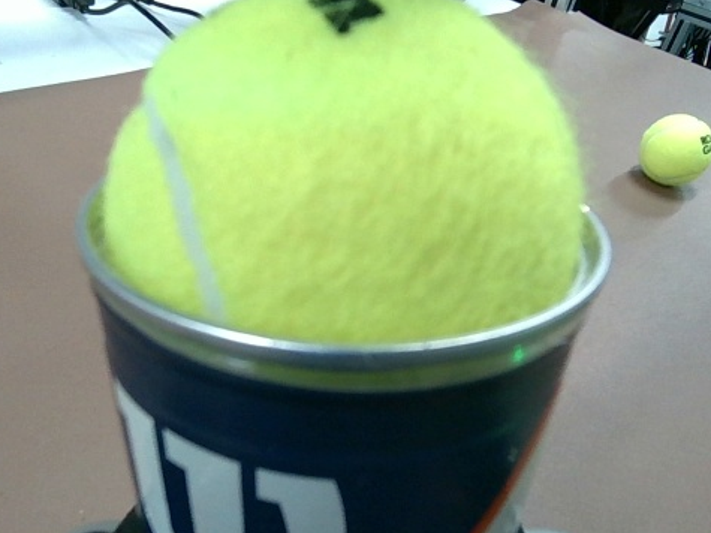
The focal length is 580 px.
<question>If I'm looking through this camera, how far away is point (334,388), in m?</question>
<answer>about 0.064 m</answer>
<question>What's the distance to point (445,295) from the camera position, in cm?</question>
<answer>about 6.8 cm</answer>
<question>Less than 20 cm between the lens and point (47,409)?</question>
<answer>no</answer>
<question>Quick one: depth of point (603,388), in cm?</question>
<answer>about 34.8 cm</answer>
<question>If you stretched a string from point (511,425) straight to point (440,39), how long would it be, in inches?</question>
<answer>about 2.0 in</answer>
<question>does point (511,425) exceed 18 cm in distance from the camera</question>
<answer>no</answer>
